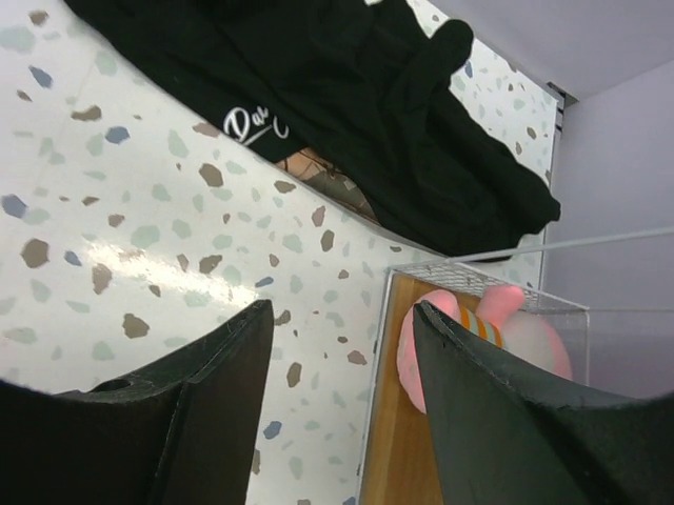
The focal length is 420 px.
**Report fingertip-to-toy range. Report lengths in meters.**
That's about 0.267 m.

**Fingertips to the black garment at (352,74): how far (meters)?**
It's 0.253 m.

